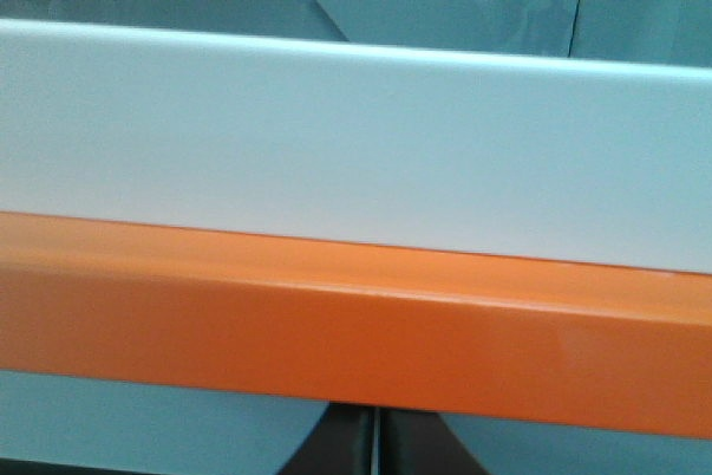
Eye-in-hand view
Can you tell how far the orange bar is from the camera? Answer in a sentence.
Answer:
Relative to the camera, the orange bar sits at a depth of 92mm.
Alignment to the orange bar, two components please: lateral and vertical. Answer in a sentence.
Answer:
Along its own axes, the gripper should go toward the orange bar by 39mm right and 26mm up.
